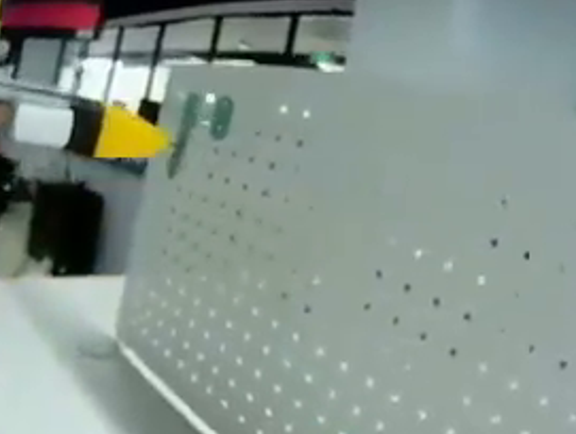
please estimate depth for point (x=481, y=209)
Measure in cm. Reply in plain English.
Point (x=481, y=209) sits 28.3 cm from the camera.
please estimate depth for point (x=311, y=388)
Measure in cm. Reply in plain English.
Point (x=311, y=388) sits 35.5 cm from the camera.
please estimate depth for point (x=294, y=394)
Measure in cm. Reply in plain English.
Point (x=294, y=394) sits 36.5 cm from the camera.
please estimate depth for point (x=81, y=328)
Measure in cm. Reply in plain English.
Point (x=81, y=328) sits 55.6 cm from the camera.
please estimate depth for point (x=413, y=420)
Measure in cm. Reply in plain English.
Point (x=413, y=420) sits 29.7 cm from the camera.
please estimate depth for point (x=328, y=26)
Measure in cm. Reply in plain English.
Point (x=328, y=26) sits 383.3 cm from the camera.
